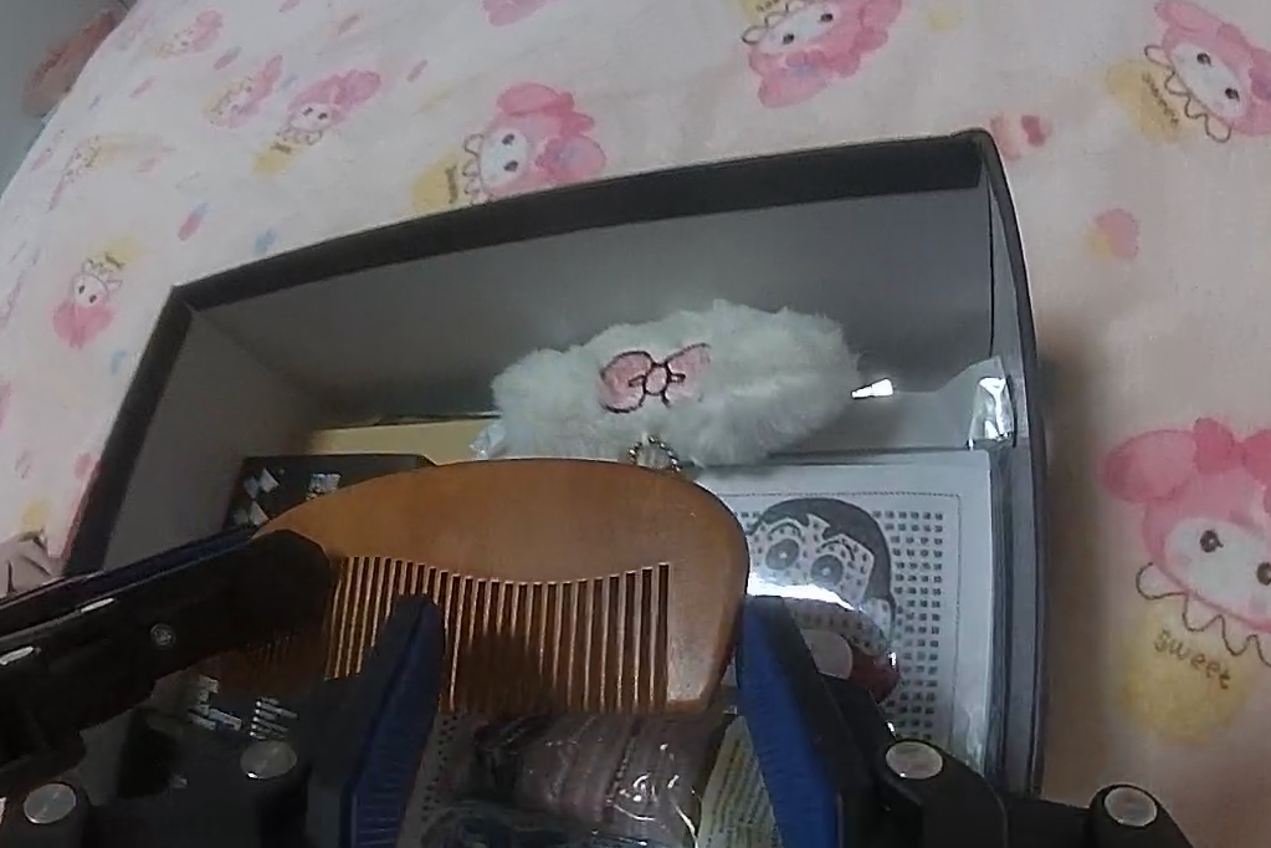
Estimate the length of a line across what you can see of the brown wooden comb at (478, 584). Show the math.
Physical size ≈ 4.6 cm
Opposite edges: (478, 461), (478, 713)
Size in the image = 713 - 461 = 252 px
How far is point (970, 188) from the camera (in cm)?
16.0
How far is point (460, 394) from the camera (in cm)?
29.5
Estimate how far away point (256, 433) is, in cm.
31.5
